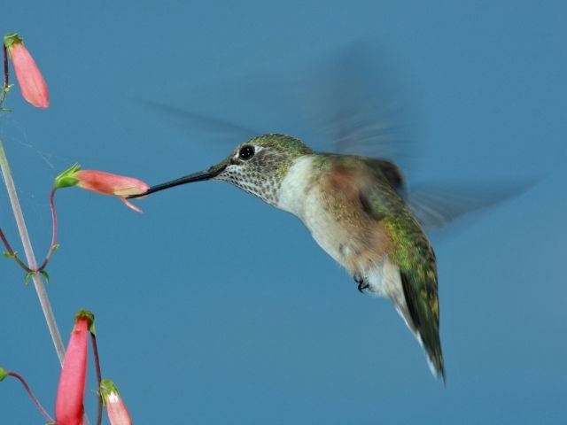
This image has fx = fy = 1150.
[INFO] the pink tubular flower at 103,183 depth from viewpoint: 21 cm
